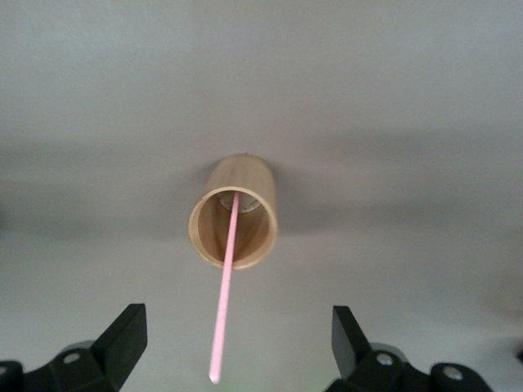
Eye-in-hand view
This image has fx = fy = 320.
Prompt: In this picture, how far from the camera is the pink stick seen at column 225, row 294?
Response: I'd say 26.7 centimeters.

Prompt: Compute the lateral displacement of the pink stick seen at column 225, row 294 from the center of the fingertips.
Response: 2.1 centimeters left, more or less.

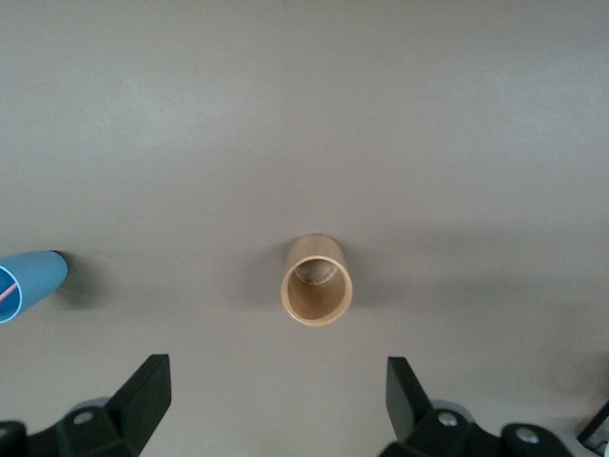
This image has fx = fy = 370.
Prompt: In this picture, how far from the camera is the cup seen at column 30, row 283?
Response: I'd say 45.5 centimeters.

Prompt: Compute the lateral displacement of the cup seen at column 30, row 283 from the center of the fingertips.
Response: 33.1 centimeters left, more or less.

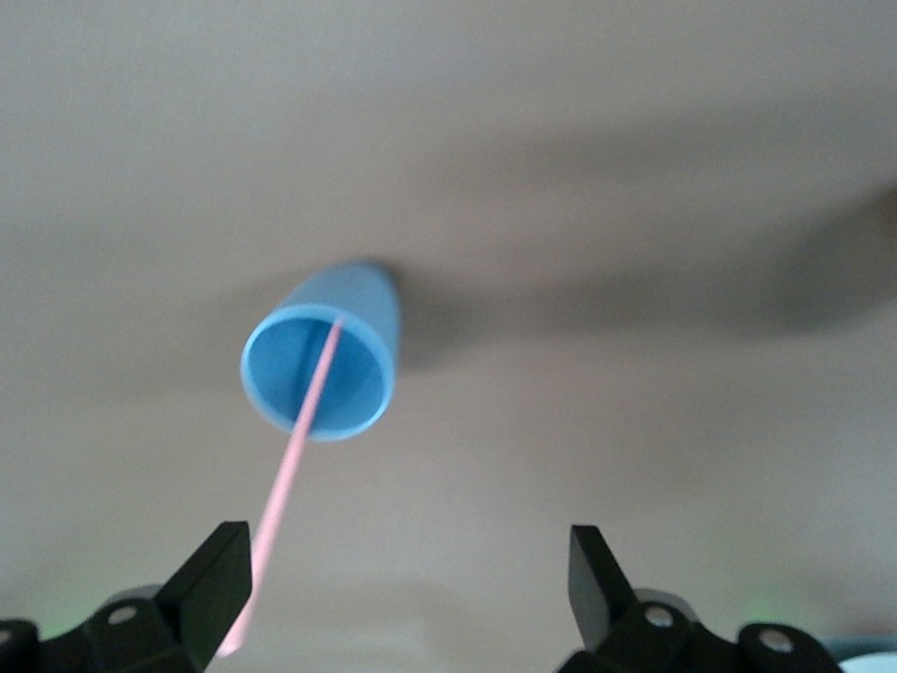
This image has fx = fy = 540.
Prompt: In this picture, how far from the camera is the blue cup seen at column 356, row 386?
Response: I'd say 32.7 centimeters.

Prompt: Compute the lateral displacement of the blue cup seen at column 356, row 386 from the center of the fingertips.
Response: 4.5 centimeters left, more or less.

